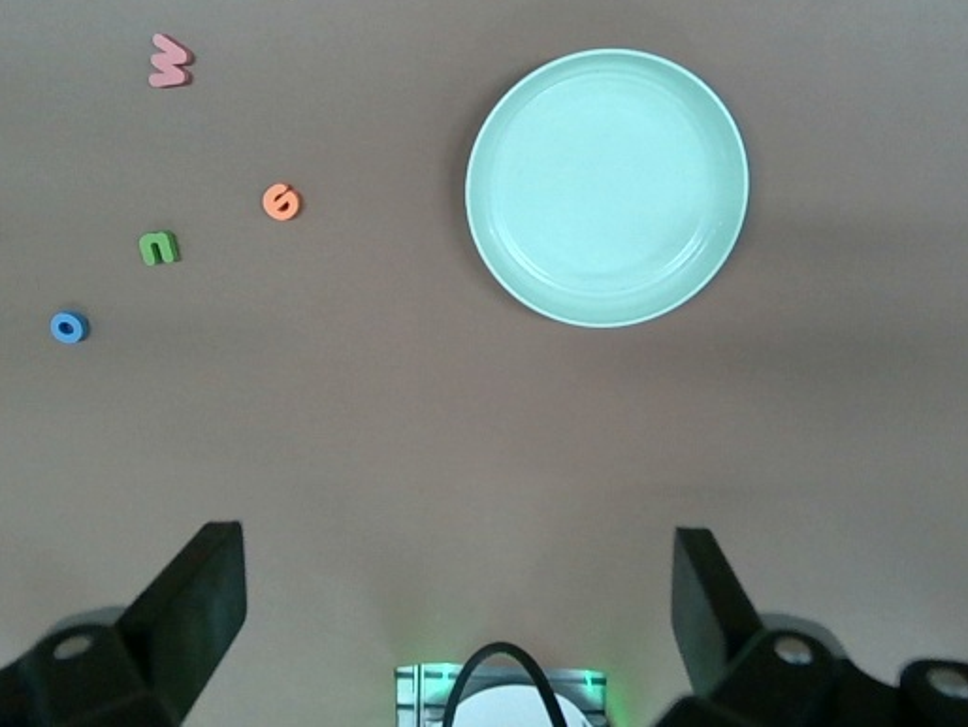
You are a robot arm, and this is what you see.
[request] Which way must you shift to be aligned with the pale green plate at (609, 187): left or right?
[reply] right
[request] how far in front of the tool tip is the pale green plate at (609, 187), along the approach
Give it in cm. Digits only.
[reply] 37.9
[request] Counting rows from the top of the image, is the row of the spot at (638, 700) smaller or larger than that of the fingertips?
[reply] larger
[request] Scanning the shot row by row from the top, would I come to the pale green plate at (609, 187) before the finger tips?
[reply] yes
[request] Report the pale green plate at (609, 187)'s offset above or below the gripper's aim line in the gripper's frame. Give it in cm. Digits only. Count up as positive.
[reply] 8.2
